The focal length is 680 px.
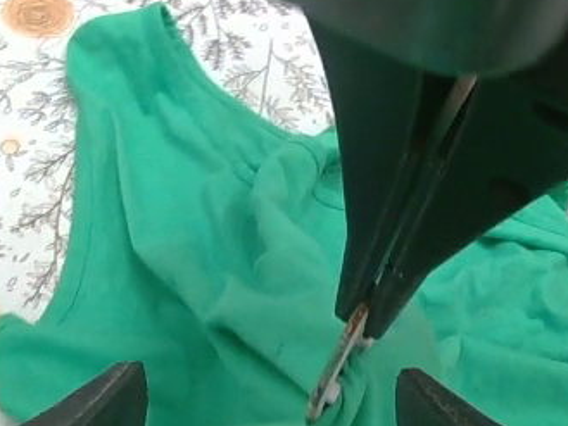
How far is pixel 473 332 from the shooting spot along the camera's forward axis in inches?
13.89

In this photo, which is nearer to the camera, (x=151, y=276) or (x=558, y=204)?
(x=151, y=276)

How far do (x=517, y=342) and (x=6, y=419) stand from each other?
0.842 ft

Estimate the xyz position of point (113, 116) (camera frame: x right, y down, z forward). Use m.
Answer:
(-0.092, -0.051, 0.372)

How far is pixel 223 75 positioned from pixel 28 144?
123 mm

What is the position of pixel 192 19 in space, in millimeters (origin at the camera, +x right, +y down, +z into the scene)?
(-57, -118, 436)

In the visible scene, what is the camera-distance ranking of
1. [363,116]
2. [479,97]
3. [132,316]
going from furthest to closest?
[132,316], [363,116], [479,97]

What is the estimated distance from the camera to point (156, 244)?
33.8 cm

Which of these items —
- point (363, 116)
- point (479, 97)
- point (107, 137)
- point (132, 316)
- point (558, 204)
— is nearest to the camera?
point (479, 97)

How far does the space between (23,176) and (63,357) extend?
10.4 centimetres

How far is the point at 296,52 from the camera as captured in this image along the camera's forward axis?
1.460 feet

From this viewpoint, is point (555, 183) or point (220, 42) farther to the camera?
point (220, 42)

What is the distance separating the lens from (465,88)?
4.25 inches

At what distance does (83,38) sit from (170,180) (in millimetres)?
94

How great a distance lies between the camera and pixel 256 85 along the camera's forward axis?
0.421 meters

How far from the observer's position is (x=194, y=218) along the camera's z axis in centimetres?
35.4

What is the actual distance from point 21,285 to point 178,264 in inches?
2.95

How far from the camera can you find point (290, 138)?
1.290 feet

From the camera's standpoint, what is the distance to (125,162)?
0.358 metres

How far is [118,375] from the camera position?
0.431 ft

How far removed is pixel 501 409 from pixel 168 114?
9.23 inches

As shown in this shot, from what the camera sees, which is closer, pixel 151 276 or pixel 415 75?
pixel 415 75

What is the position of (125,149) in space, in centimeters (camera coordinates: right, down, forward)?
(-8.5, -3.3, 36.6)
